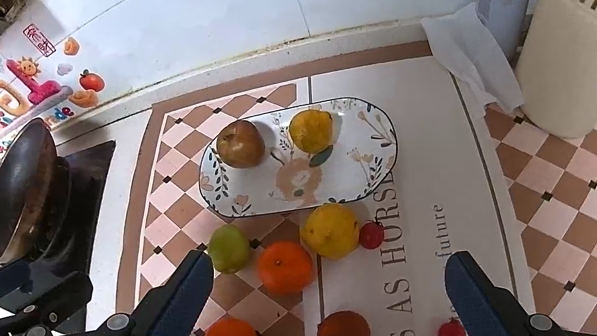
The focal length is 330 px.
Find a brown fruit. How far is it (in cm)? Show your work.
Location: (239, 144)
Edges: (228, 124), (251, 167)
Apparent size = sqrt((251 - 228)^2 + (167 - 124)^2) = 49 px
Physical size: about 6.6 cm
Depth = focal length * physical size / apparent size = 330 * 6.6 / 49 = 44.4 cm
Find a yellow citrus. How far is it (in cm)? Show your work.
Location: (310, 129)
Edges: (288, 132), (333, 132)
Apparent size = 333 - 288 = 45 px
Physical size: about 5.8 cm
Depth = focal length * physical size / apparent size = 330 * 5.8 / 45 = 42.5 cm
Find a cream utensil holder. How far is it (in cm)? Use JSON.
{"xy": [577, 71], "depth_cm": 28.2}
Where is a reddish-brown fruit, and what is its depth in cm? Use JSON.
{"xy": [343, 335], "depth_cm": 29.0}
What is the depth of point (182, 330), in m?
0.08
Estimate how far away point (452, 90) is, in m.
0.46
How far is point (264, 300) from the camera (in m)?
0.37
